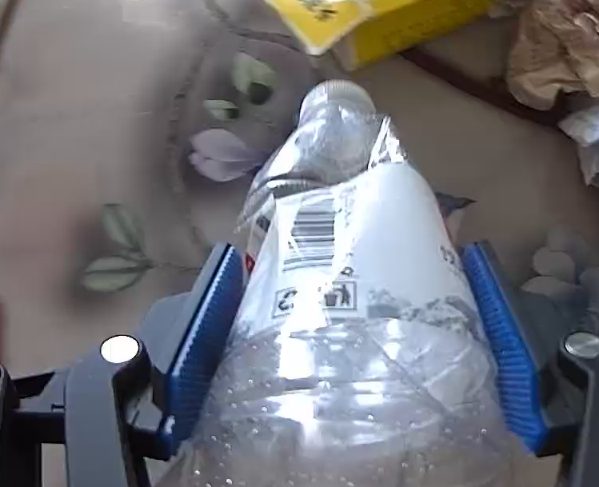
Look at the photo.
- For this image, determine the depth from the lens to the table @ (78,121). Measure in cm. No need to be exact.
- Around 22 centimetres
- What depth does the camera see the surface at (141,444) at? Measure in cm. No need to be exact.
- Around 7 centimetres
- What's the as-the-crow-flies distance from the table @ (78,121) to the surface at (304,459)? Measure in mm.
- Around 206 millimetres
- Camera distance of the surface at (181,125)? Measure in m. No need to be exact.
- Around 0.22 metres
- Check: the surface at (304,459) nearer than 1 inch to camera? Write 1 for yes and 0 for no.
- 0
